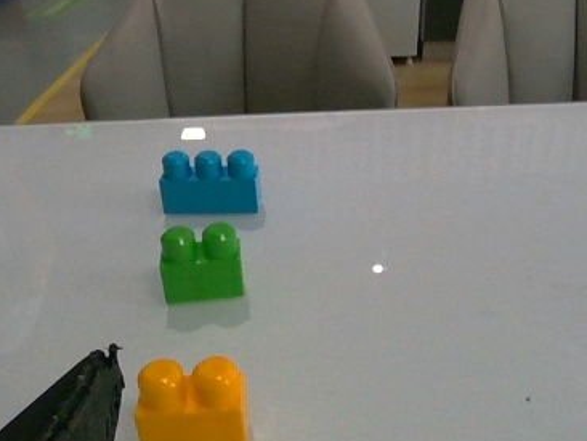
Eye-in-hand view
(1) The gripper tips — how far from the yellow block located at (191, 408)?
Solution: 11.5 inches.
